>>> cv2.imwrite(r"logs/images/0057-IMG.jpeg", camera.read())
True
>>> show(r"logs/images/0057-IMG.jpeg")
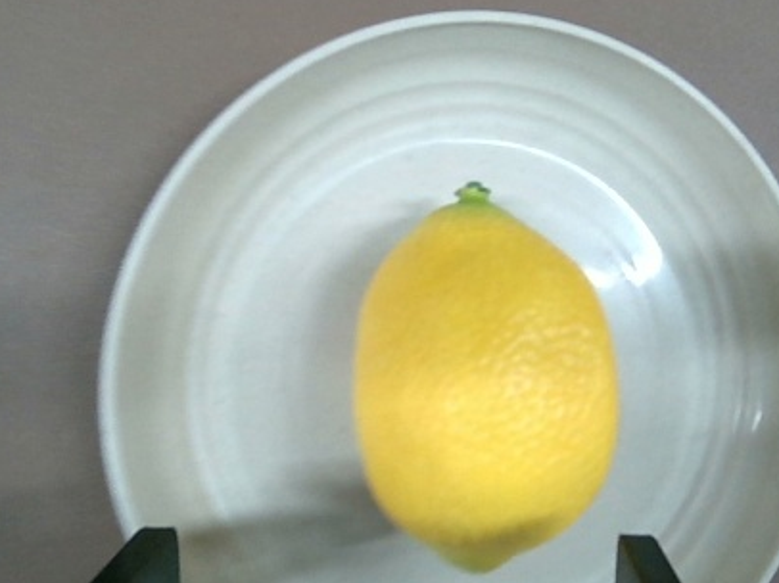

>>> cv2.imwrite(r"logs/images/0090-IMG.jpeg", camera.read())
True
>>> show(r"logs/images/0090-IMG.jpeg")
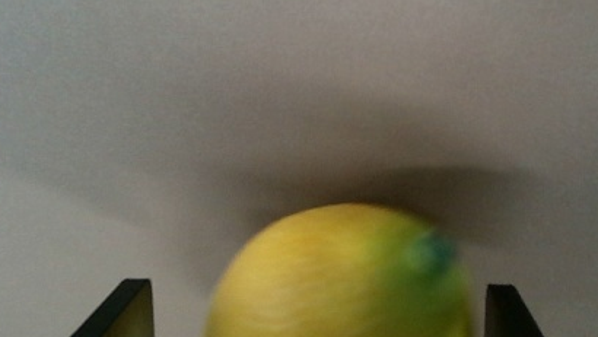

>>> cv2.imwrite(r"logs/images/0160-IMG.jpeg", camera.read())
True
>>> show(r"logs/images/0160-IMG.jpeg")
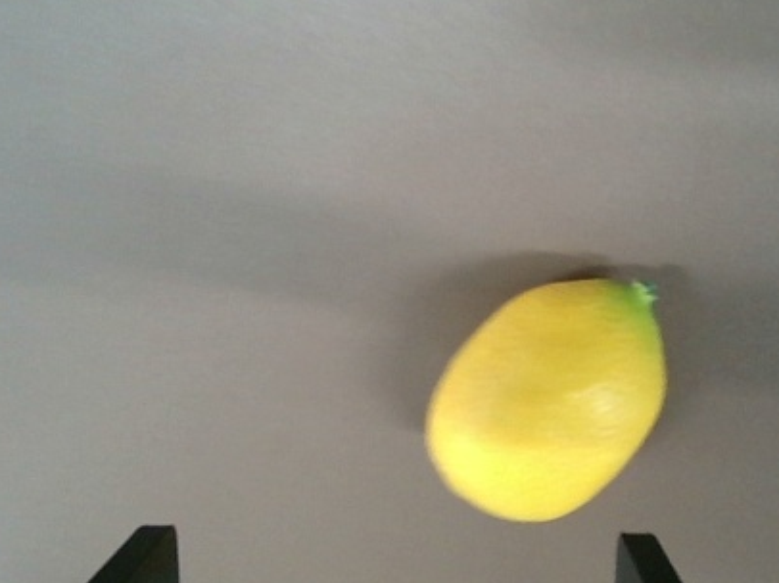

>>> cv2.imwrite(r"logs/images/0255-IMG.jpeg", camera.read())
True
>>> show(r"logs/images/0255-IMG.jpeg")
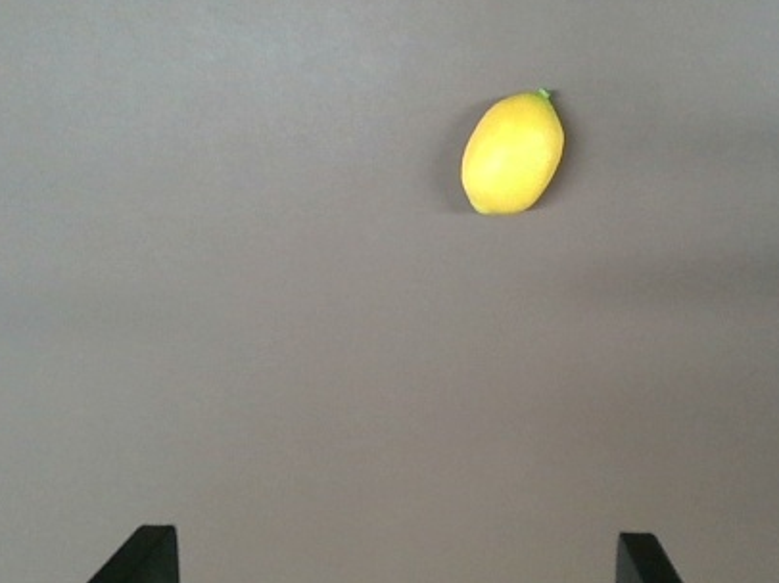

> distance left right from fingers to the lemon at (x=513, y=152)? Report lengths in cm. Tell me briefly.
Roughly 5.5 cm right.
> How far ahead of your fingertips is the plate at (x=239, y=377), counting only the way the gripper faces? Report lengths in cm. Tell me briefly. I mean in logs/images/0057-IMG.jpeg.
Approximately 3.3 cm.
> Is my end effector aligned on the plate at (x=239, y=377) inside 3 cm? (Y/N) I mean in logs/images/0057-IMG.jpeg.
N
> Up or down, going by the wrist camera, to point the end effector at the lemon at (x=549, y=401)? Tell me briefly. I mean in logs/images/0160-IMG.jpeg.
Up, in its own frame.
